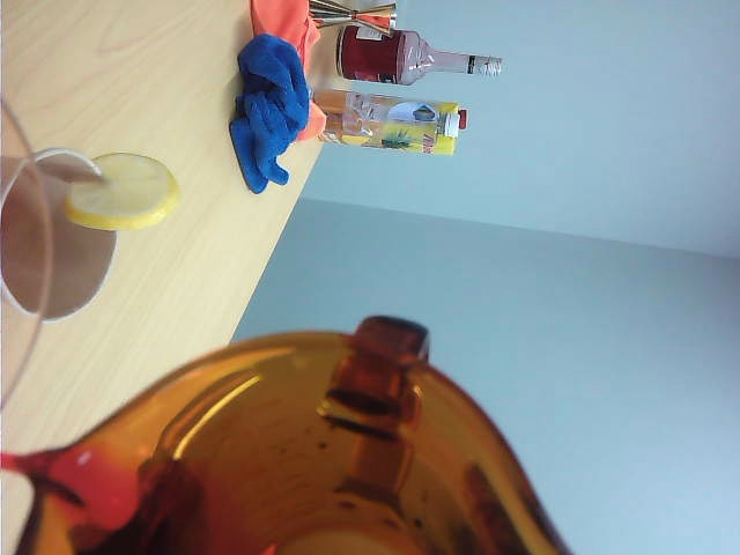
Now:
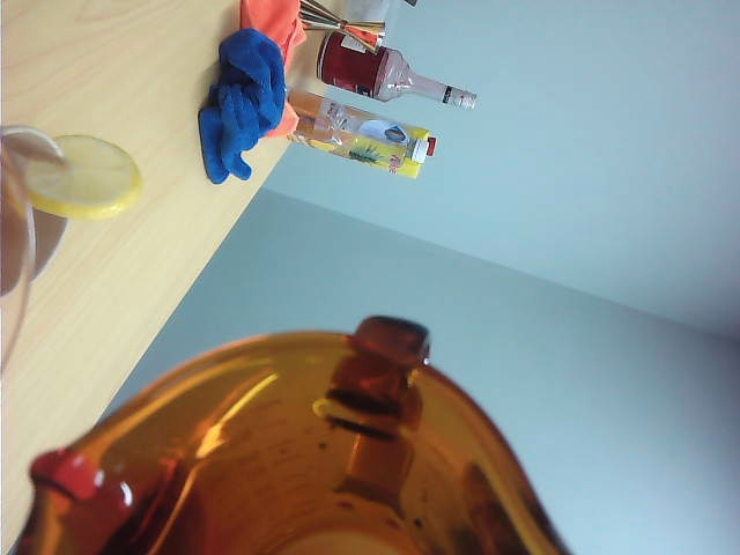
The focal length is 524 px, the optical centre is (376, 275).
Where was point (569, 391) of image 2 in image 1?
[653, 350]
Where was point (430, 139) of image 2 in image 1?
[460, 111]
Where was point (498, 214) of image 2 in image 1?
[547, 180]
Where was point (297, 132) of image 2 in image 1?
[327, 131]
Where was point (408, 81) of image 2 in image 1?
[429, 59]
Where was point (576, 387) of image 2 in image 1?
[660, 345]
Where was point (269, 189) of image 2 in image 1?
[312, 198]
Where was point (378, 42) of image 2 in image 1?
[391, 24]
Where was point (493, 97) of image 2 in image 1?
[521, 62]
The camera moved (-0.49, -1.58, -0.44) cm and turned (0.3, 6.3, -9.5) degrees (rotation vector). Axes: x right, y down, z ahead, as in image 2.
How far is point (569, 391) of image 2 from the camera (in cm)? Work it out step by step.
Same point in image 1: (653, 350)
Lens distortion: small
Corrected for the turn = (653, 350) rotated by (-0.3, -6.3, 9.5) degrees = (568, 387)
Disparity in y = 387 − 391 = -4 px, too small to triangulate
Estimated depth ≈ 209.5 cm
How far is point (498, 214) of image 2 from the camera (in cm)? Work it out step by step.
Same point in image 1: (547, 180)
Lens distortion: small
Corrected for the turn = (547, 180) rotated by (-0.3, -6.3, 9.5) degrees = (498, 210)
Disparity in y = 210 − 214 = -4 px, too small to triangulate
Estimated depth ≈ 226.1 cm
